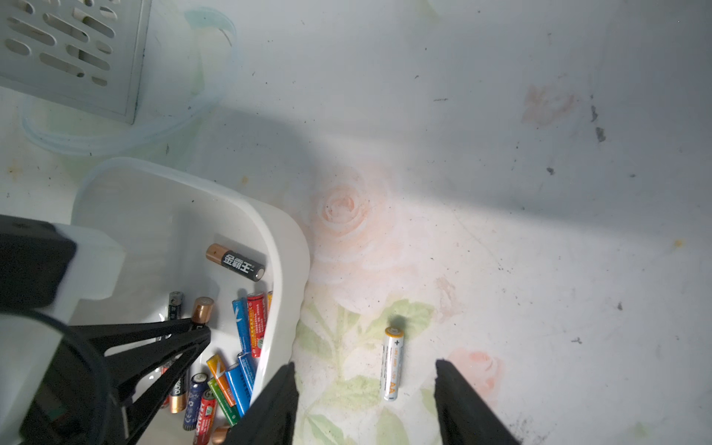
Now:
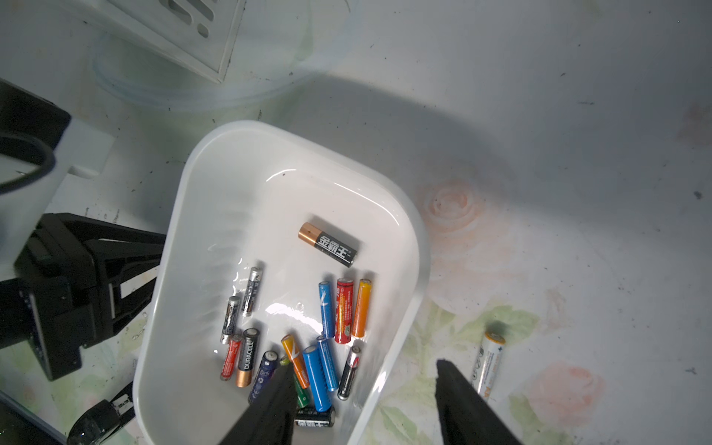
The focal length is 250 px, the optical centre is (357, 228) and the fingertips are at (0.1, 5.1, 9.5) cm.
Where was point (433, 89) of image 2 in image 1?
[310, 105]
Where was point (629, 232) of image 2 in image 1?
[498, 214]
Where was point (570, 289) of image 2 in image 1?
[456, 276]
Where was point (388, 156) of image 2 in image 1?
[280, 171]
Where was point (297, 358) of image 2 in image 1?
[222, 376]
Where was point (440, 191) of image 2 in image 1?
[329, 198]
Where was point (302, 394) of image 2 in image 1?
[231, 412]
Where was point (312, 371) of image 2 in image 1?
[234, 388]
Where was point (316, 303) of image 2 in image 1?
[232, 320]
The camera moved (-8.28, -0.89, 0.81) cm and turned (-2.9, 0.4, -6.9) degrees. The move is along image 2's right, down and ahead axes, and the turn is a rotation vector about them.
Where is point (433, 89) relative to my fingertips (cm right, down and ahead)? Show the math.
In image 1: (310, 105)
Lens distortion: small
Corrected for the turn = (310, 105) rotated by (2.9, -0.4, 6.9) degrees = (323, 84)
Parallax in x = 323 − 433 = -110 px
Pixels from centre = 323 − 357 = -34 px
Depth = (focal length × move right − pixels from centre × move ahead) / parallax = (250 × (-8.28) − (-34) × 0.81) / (-110) = (-2070 − (-27.54)) / (-110) = -2042.46 / (-110) = 18.6 cm
Right of the camera ≈ 5.6 cm
Down from the camera ≈ -9.7 cm
Offset = (right, down, depth) − fingertips = (5.6, -9.7, 18.6) − (0.1, 5.1, 9.5) = (5.5, -14.8, 9.1) cm
Between the fingers? no
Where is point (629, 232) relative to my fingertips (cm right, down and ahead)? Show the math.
In image 1: (498, 214)
Lens distortion: small
Corrected for the turn = (498, 214) rotated by (2.9, -0.4, 6.9) degrees = (497, 218)
Parallax in x = 497 − 629 = -132 px
Pixels from centre = 497 − 357 = 140 px
Depth = (focal length × move right − pixels from centre × move ahead) / parallax = (250 × (-8.28) − 140 × 0.81) / (-132) = (-2070 − 113.4) / (-132) = -2183.4 / (-132) = 16.5 cm
Right of the camera = (x − centre x) × depth / focal length = (629 − 357) × 16.5 / 250 = 18.0 cm
Down from the camera = (y − centre y) × depth / focal length = (232 − 228) × 16.5 / 250 = 0.3 cm
Offset = (right, down, depth) − fingertips = (18.0, 0.3, 16.5) − (0.1, 5.1, 9.5) = (17.9, -4.8, 7.0) cm
Between the fingers? no
